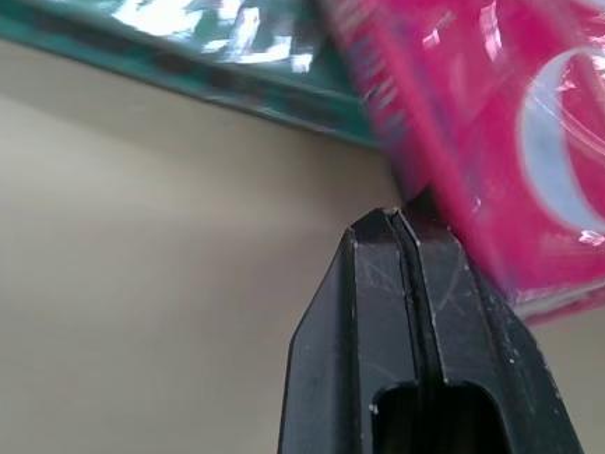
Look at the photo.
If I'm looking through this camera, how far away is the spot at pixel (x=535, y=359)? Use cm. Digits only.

6.3

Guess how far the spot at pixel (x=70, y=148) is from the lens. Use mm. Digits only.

130

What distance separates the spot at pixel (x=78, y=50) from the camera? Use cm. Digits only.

13.0

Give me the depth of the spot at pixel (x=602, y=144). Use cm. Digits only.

8.7

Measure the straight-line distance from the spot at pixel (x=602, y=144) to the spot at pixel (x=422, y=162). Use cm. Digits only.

3.0

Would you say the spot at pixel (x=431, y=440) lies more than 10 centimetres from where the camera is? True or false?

False.

